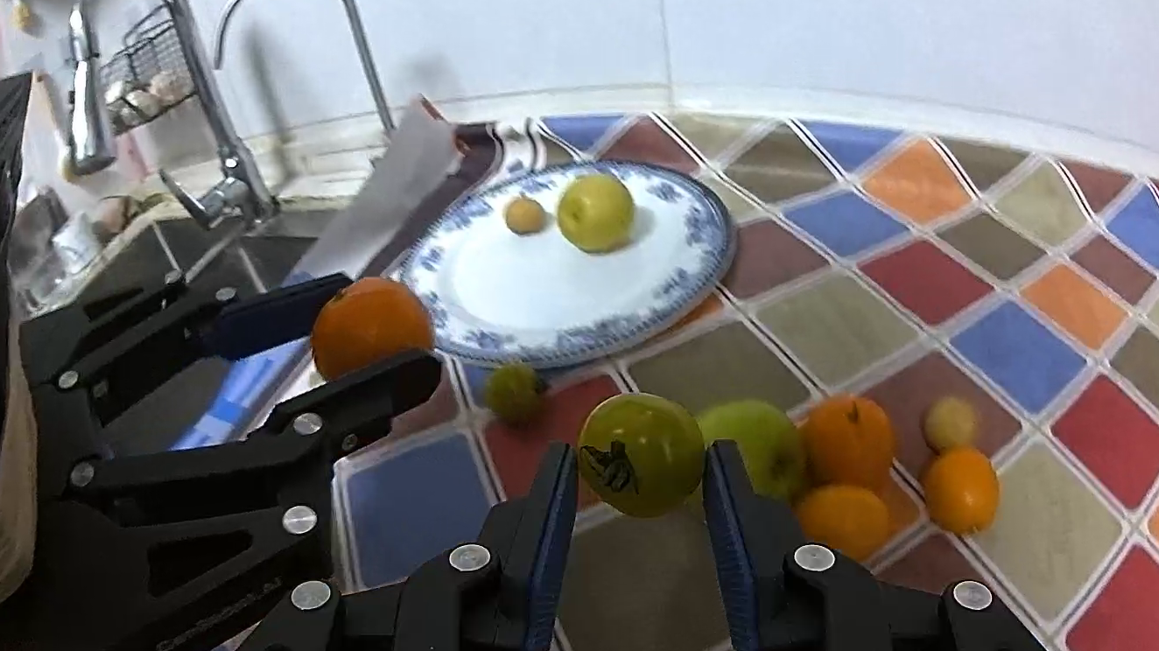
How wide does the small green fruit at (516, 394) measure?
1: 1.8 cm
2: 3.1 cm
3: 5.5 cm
2
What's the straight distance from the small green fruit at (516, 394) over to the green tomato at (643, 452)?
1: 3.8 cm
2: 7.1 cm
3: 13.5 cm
3
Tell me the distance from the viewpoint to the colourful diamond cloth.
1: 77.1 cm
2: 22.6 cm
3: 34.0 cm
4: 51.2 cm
2
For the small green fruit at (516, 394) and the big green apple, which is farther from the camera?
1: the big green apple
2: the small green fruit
2
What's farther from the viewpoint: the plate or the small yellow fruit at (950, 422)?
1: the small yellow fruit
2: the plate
2
